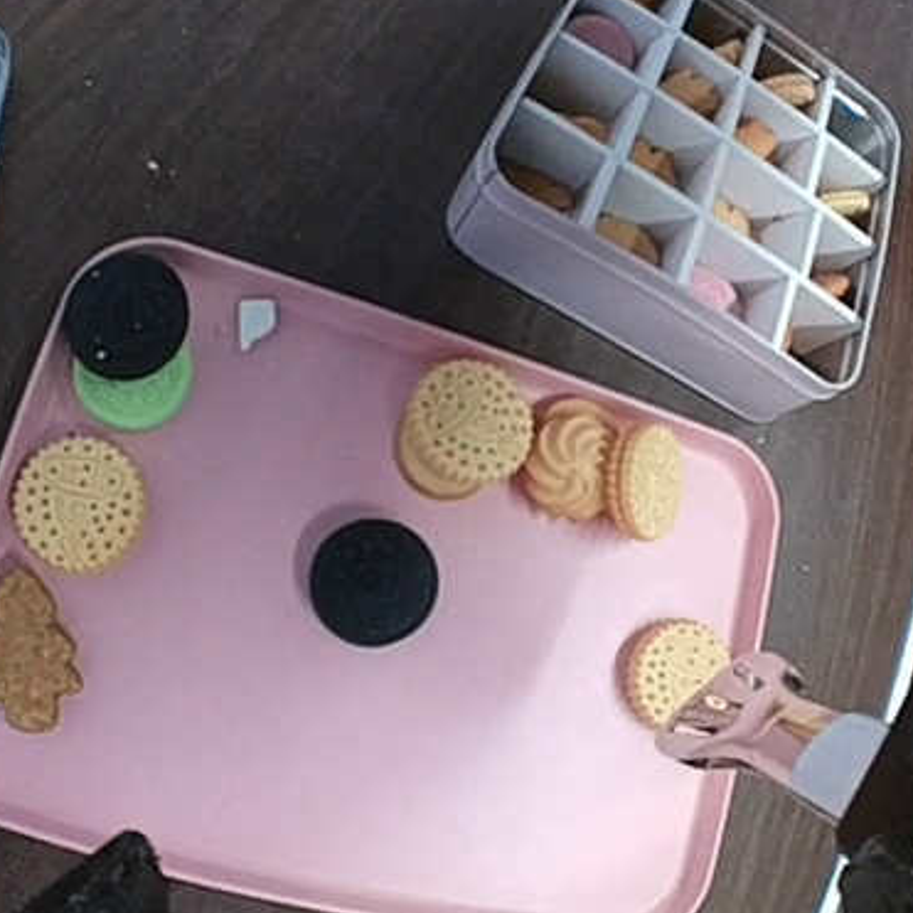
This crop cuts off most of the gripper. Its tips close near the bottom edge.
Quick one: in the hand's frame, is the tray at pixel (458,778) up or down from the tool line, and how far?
142 mm down

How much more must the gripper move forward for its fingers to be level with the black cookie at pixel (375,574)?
Approximately 184 mm

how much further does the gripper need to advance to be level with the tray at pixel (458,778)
Approximately 158 mm

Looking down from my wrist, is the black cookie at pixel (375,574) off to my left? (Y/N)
Y

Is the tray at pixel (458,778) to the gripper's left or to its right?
Left

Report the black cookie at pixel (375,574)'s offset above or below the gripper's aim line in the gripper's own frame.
67 mm down

